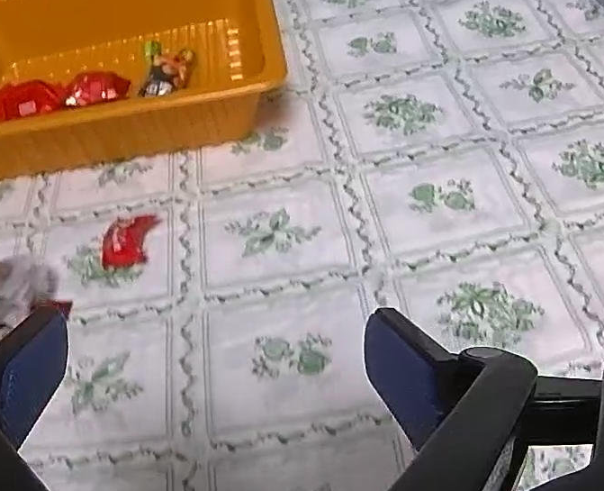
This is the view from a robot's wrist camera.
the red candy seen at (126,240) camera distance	378 millimetres
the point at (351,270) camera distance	362 millimetres
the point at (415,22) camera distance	521 millimetres
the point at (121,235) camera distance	378 millimetres
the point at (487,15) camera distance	514 millimetres
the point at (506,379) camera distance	90 millimetres
